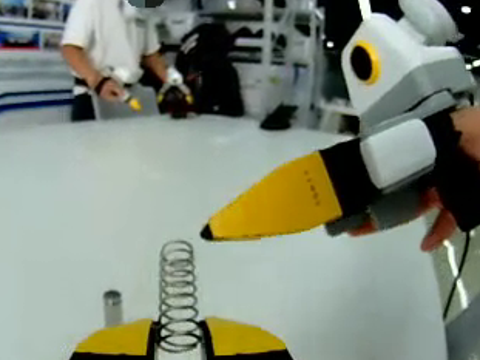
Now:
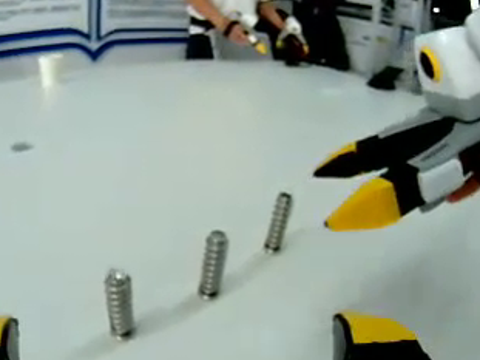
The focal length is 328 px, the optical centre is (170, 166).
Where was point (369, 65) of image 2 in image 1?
[262, 108]
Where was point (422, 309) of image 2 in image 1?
out of view
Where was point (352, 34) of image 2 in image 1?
[245, 79]
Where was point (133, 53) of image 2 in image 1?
[21, 117]
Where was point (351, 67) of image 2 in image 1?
[245, 112]
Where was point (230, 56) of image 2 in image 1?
[112, 115]
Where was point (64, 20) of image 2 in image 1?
out of view
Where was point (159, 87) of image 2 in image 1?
[29, 155]
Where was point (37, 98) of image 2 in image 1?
out of view
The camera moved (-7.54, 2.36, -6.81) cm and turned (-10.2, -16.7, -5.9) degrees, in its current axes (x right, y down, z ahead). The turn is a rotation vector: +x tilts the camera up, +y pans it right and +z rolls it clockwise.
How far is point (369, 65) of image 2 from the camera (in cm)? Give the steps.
Match in image 1: (262, 108)
Lens distortion: too large to triangulate
Depth ≈ 198.4 cm
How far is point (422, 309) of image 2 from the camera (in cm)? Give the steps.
Match in image 1: out of view, so can't triangulate
Depth ≈ 20.3 cm
